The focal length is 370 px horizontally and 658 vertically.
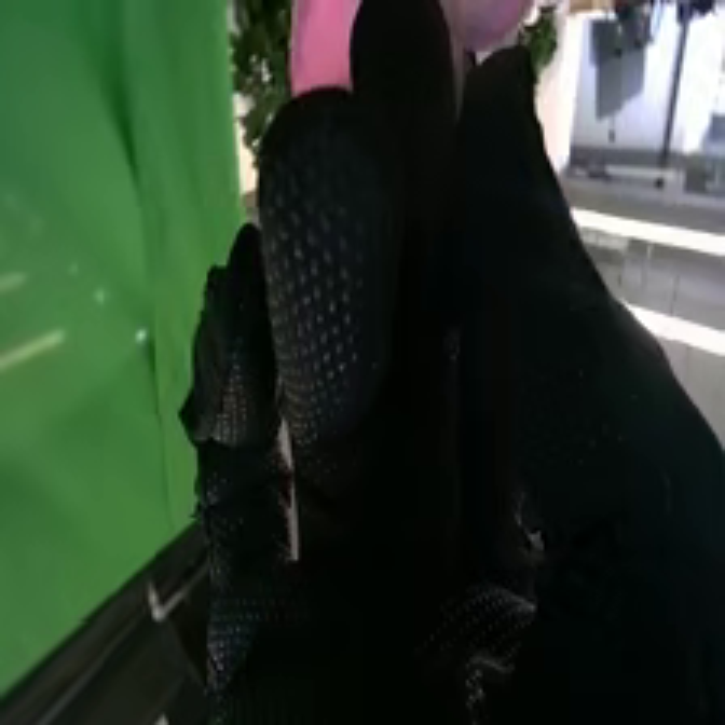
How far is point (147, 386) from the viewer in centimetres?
117.4

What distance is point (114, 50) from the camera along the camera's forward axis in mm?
1009

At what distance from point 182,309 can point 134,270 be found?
6.33 inches

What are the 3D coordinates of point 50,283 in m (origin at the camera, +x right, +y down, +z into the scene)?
(-0.835, -0.114, 0.959)

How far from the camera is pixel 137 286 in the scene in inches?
44.03

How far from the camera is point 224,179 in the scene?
1.287m

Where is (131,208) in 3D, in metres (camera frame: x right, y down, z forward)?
(-0.699, -0.253, 1.082)

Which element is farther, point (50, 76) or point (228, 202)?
point (228, 202)

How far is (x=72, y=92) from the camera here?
0.956m

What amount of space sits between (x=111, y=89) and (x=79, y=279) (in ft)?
1.030

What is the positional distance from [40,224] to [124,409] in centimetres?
35.5

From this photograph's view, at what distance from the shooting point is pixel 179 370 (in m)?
1.246

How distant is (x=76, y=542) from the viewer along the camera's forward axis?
1.068 meters

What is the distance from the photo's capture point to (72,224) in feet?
3.229

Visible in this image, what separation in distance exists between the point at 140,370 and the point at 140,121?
427 millimetres
